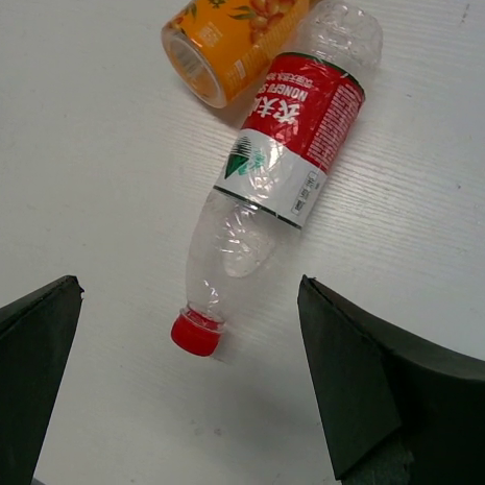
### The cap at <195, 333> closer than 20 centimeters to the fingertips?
Yes.

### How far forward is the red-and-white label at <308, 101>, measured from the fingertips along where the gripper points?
4.9 inches.

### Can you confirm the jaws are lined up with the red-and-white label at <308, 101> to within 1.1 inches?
No.

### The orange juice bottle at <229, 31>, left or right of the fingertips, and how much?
Right by 0.8 inches.

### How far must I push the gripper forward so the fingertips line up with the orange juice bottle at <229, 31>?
6.4 inches.

